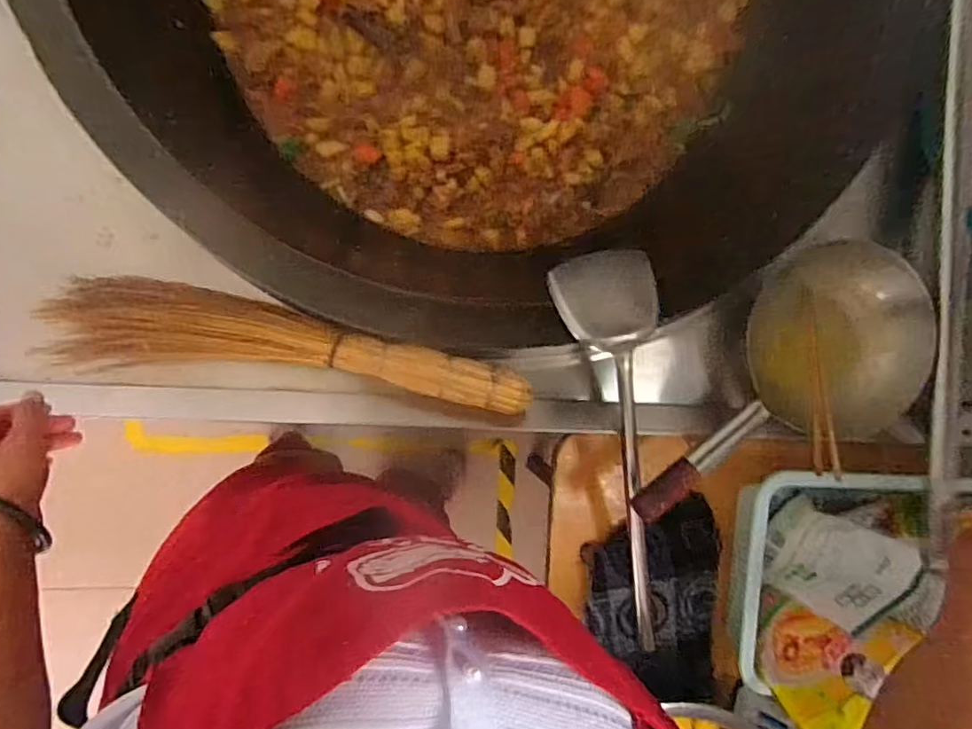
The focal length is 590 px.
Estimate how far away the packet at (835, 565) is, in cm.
71.8
